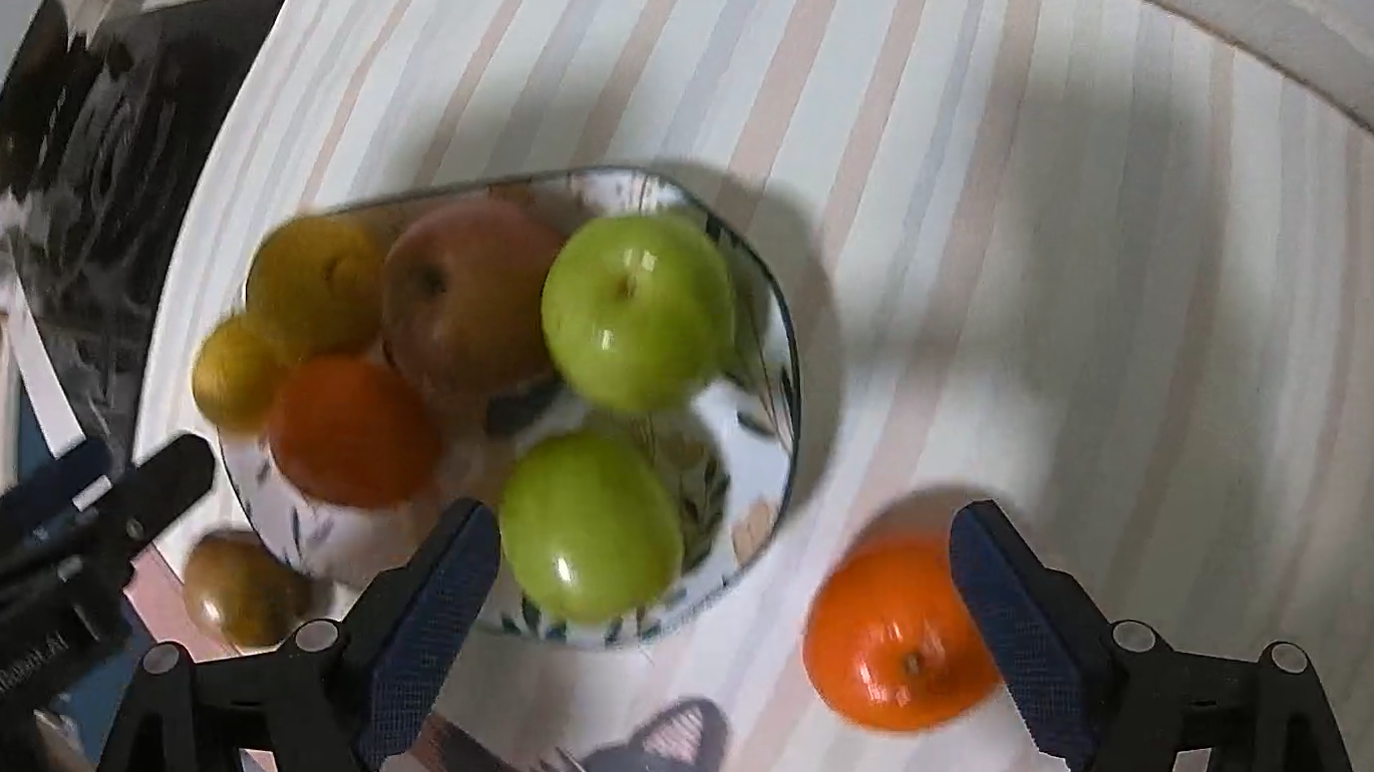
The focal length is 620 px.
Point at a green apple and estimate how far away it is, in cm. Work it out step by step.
Pixel: (639, 296)
Edges: (638, 214), (638, 412)
Apparent size = 412 - 214 = 198 px
Real size ≈ 5.1 cm
Distance from the camera = focal length · real size / apparent size = 620 · 5.1 / 198 = 16.0 cm
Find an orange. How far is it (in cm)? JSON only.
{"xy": [896, 654], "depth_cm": 14.6}
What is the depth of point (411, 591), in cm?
8.1
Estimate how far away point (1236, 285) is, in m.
0.18
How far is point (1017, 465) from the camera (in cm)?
18.8
